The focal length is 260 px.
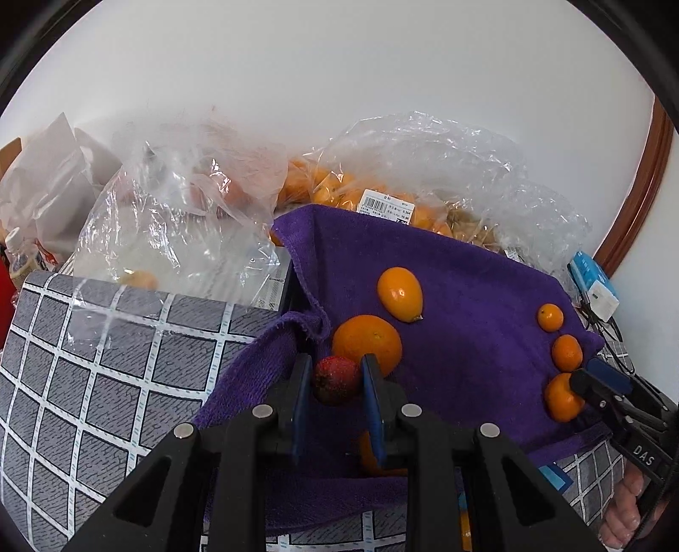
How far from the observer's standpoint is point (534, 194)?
0.907 feet

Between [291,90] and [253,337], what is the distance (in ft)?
1.010

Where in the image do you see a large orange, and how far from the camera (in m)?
(368, 345), 0.134 m

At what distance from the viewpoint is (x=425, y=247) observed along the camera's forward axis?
0.229 meters

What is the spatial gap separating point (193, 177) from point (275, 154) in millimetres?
100

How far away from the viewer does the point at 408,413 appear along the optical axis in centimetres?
7.5

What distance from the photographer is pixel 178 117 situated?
0.859ft

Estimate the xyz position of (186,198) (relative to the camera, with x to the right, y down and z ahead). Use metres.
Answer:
(-0.120, -0.077, 0.175)

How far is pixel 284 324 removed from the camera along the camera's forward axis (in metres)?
0.121

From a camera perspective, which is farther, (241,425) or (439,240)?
(439,240)

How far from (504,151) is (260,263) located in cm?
28.1

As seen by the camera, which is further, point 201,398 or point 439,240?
point 439,240

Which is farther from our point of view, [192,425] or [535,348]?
[535,348]

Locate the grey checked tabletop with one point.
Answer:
[85, 361]

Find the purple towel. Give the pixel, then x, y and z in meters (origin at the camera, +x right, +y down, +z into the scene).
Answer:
[467, 297], at (0.126, 0.003, 0.227)

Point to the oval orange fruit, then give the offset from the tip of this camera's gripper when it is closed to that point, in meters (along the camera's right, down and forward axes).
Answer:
(400, 293), offset (0.045, -0.035, 0.045)

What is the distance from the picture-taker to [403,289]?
176mm

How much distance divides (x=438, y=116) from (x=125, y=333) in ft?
1.355

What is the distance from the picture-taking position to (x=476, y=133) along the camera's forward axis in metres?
0.228

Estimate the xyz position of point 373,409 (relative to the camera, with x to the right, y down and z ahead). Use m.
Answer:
(0.013, 0.039, 0.083)

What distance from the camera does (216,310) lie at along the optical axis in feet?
0.515
